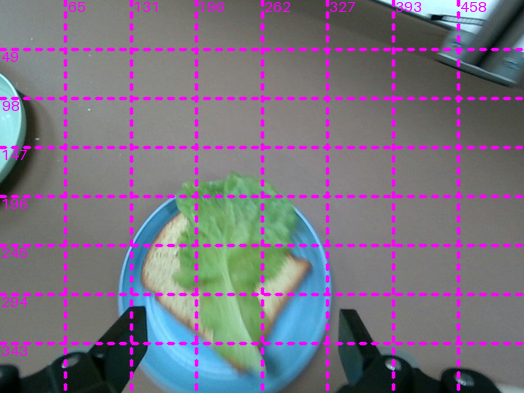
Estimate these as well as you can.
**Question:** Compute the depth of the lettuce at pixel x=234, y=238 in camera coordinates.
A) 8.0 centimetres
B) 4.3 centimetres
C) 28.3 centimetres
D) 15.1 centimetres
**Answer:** C

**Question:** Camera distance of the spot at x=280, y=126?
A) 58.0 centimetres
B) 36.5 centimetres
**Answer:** B

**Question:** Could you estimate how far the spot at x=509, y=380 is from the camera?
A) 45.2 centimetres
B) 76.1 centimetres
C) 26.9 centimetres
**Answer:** C

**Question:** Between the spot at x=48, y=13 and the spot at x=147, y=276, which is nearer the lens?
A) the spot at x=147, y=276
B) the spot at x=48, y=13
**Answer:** A

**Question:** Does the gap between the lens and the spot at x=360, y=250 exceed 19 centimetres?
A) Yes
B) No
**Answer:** A

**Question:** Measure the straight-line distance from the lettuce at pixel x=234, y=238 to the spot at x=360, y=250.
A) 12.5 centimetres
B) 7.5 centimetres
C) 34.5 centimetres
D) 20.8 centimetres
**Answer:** A

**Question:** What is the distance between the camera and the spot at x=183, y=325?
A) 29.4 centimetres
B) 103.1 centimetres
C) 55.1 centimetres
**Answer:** A

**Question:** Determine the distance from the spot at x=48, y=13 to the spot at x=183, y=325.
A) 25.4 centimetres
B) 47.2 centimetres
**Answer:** B

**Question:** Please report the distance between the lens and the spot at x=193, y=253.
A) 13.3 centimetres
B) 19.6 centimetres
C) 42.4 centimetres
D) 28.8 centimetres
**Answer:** D

